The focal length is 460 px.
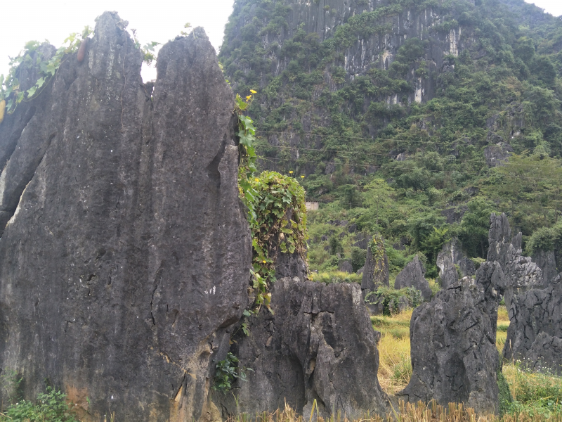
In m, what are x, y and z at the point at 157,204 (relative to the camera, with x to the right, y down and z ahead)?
(-1.13, -0.06, 4.12)

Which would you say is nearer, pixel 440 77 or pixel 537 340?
pixel 537 340

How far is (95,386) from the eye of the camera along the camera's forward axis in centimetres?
402

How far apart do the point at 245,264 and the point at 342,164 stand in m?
62.1

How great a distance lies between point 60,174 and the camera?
4.34 meters

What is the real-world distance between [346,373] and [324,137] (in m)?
72.1

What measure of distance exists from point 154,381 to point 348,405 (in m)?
2.11

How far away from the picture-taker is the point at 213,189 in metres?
4.16

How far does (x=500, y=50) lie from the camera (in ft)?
259

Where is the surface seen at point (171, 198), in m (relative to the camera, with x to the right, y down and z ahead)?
(-0.99, -0.11, 4.12)

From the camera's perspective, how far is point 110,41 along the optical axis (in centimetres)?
433

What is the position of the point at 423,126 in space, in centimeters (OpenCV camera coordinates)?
(2227, -1309, 7192)

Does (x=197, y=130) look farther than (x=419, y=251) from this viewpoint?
No

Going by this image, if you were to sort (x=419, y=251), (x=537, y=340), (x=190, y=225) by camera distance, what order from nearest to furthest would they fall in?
(x=190, y=225) < (x=537, y=340) < (x=419, y=251)

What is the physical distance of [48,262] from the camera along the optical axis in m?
4.24

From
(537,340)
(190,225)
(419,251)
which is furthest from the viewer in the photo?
(419,251)

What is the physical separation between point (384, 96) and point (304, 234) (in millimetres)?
77632

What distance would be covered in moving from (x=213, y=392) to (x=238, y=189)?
216cm

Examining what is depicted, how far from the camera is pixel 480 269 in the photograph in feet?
38.3

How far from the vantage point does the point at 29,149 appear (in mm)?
4552

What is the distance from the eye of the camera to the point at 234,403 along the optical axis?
498 cm

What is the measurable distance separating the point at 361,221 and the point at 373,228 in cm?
246

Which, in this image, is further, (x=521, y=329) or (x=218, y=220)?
(x=521, y=329)
